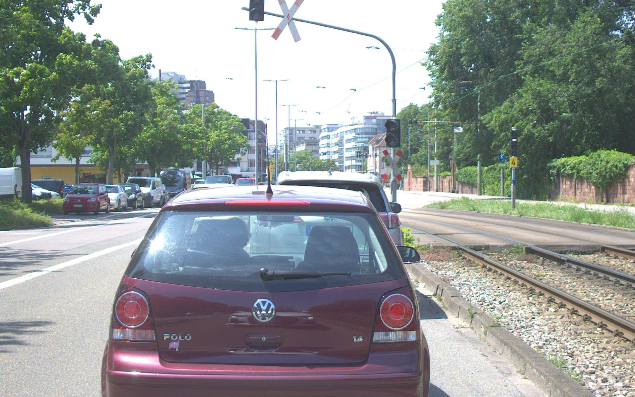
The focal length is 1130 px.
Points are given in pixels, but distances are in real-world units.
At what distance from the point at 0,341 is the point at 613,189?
48.1 metres

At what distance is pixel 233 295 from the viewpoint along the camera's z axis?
5207 millimetres

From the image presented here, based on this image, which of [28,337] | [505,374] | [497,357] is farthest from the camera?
[28,337]

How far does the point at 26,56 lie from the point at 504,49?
3695 centimetres

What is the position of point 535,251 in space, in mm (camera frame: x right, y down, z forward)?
(4585, 1171, 23555)

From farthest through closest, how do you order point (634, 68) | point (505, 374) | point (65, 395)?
1. point (634, 68)
2. point (505, 374)
3. point (65, 395)

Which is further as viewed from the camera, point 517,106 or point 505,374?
point 517,106

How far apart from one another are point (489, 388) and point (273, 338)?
12.4ft

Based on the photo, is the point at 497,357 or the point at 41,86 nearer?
the point at 497,357

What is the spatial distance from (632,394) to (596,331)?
11.7ft

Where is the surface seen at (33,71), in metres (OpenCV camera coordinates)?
(-11.71, -5.09, 47.11)

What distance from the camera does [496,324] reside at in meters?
11.4

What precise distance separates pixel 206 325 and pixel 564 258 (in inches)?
679

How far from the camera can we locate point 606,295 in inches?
603

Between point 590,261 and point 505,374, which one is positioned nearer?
point 505,374

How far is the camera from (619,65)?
6585cm

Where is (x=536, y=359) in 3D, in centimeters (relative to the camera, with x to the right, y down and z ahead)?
(180, 134, 922)

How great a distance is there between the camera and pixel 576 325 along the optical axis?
477 inches

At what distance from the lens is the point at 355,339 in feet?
17.1

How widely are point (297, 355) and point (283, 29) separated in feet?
81.4

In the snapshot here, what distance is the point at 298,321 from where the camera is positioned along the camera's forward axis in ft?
17.1

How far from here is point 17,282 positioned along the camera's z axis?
53.6 ft

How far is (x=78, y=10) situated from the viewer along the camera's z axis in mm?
51816
